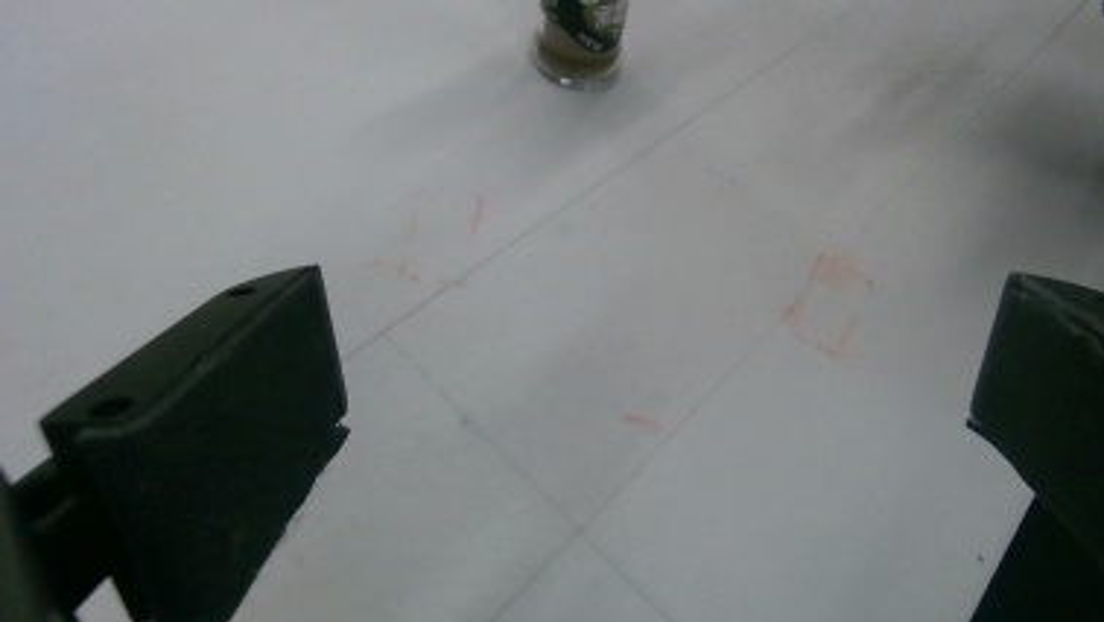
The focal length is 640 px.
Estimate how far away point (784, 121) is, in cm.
30.1
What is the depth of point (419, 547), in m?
0.18
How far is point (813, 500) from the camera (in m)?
0.21
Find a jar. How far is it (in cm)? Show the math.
Location: (579, 42)
Edges: (535, 34), (621, 47)
Apparent size = √((621 − 535)² + (47 − 34)²) = 87 px
Actual size ≈ 3.8 cm
Depth = focal length × actual size ÷ apparent size = 640 × 3.8 ÷ 87 = 28.0 cm
